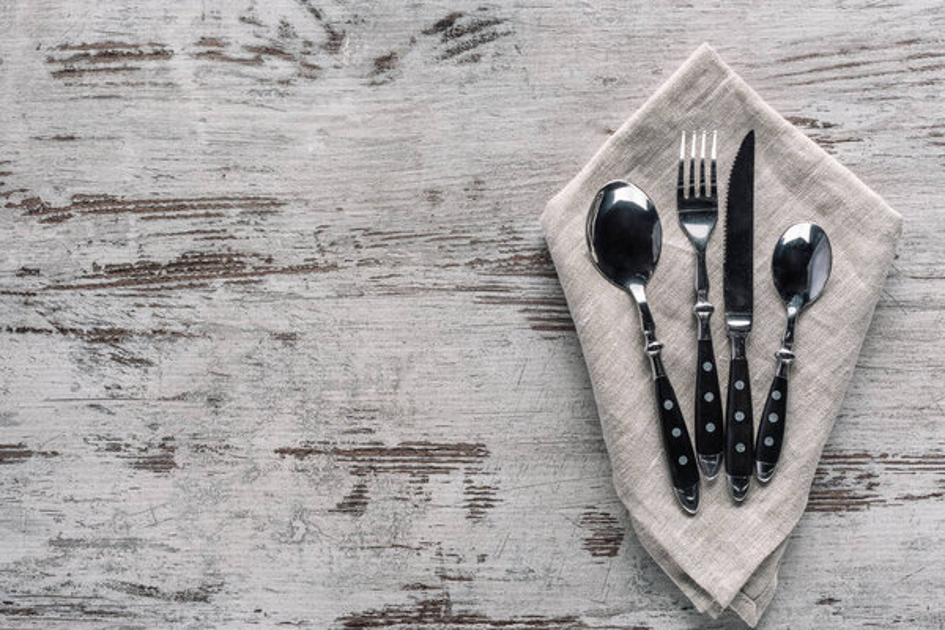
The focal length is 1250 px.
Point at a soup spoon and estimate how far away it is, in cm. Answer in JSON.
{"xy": [630, 273], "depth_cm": 76.7}
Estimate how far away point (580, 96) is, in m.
0.788
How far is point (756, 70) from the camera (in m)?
0.786
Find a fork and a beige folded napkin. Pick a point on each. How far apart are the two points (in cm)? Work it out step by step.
Fork: at (698, 235), depth: about 76.4 cm
Beige folded napkin: at (821, 348), depth: about 76.4 cm
Gap across the image: about 10.2 cm
Depth gap = 76.4 - 76.4 = 0.0 cm
Straight-line distance = sqrt(gap across the image^2 + depth gap^2) = sqrt(10.2^2 + 0.0^2) = 10.2 cm
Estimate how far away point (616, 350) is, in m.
0.768
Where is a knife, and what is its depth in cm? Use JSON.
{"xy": [739, 315], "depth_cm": 76.0}
